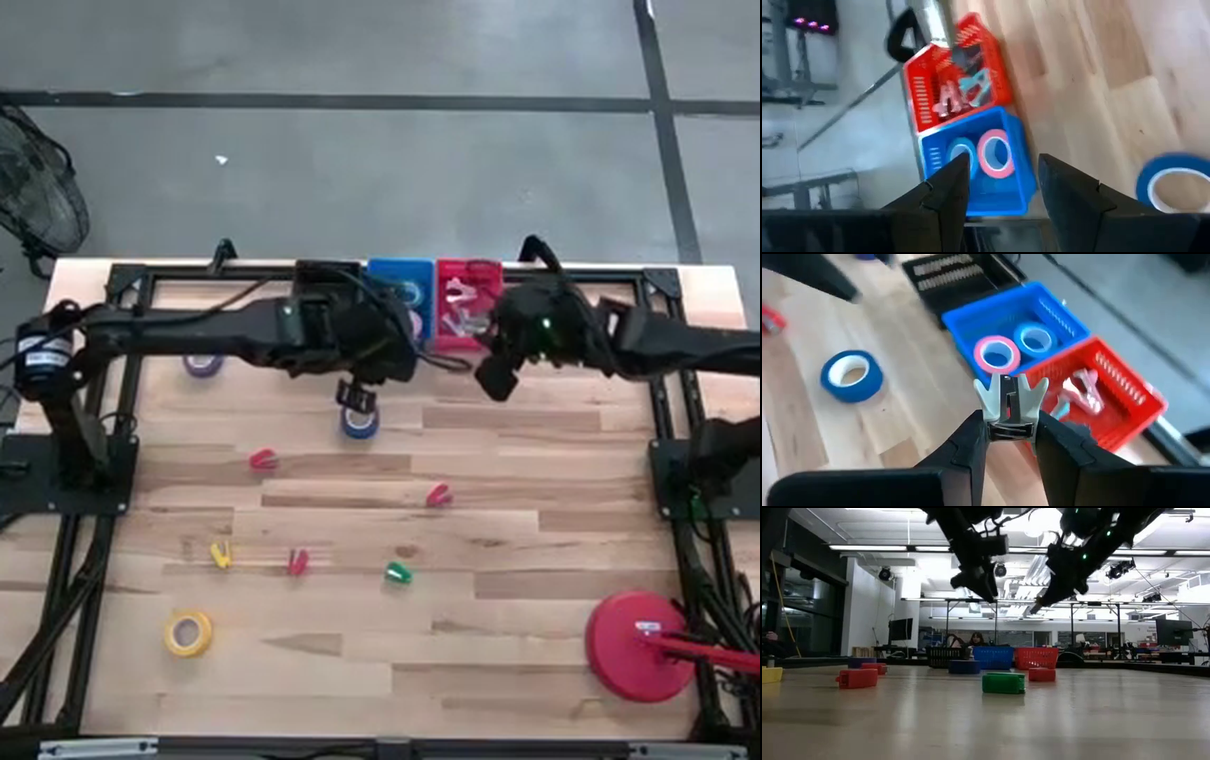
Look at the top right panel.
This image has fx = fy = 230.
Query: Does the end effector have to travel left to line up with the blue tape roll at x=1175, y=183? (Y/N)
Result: N
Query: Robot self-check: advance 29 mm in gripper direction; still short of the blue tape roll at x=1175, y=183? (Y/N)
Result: Y
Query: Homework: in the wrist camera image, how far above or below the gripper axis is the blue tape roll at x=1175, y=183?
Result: Down: 56 mm
